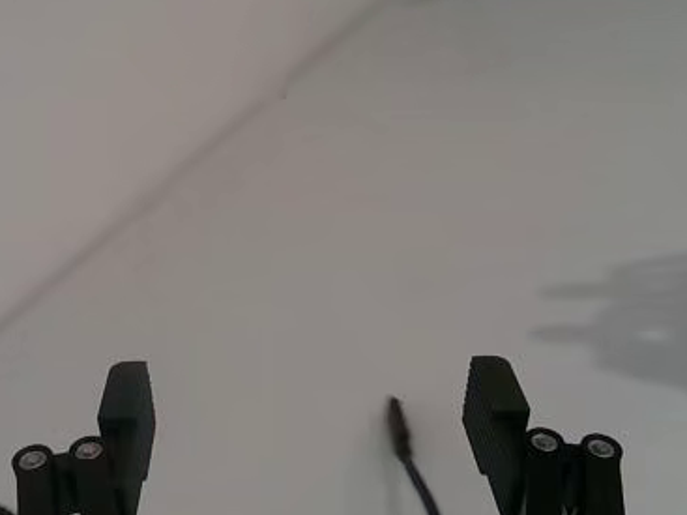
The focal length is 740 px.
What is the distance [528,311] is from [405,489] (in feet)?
0.38

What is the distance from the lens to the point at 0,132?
48.4 cm

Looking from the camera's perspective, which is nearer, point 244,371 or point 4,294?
point 244,371

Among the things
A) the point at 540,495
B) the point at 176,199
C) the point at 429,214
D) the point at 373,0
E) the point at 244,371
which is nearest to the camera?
the point at 540,495

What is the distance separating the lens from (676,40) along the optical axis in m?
0.56

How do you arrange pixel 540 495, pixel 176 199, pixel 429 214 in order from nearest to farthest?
pixel 540 495
pixel 429 214
pixel 176 199

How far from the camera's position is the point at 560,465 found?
0.480 feet

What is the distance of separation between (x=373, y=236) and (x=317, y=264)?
3.9 centimetres

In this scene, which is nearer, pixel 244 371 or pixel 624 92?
pixel 244 371

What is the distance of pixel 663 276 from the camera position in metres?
0.36

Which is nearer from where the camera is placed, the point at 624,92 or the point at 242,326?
the point at 242,326

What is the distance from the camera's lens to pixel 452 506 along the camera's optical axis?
0.949ft

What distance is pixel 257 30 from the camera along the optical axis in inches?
27.62

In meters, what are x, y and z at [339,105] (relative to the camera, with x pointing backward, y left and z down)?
(-0.644, 0.004, -0.129)

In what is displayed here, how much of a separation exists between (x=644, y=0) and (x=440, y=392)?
442 mm

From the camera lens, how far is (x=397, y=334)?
0.38 meters

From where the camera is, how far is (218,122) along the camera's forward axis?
26.45 inches

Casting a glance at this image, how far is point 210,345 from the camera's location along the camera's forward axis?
420mm

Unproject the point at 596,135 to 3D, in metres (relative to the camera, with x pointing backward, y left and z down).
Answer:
(-0.483, -0.158, -0.076)

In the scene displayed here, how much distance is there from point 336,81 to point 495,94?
0.553 feet

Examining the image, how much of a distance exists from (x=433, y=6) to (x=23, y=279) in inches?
19.17

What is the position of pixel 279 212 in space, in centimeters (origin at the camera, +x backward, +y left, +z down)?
(-52.3, 4.6, -3.1)

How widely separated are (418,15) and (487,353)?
1.625 feet
